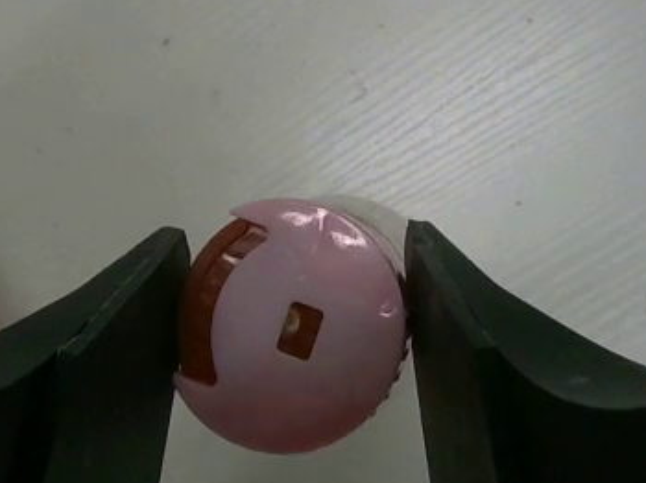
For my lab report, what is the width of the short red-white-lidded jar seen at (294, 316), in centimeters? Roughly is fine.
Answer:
Just about 4 centimeters.
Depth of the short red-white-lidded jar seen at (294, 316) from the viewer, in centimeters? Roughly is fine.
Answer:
Close to 13 centimeters.
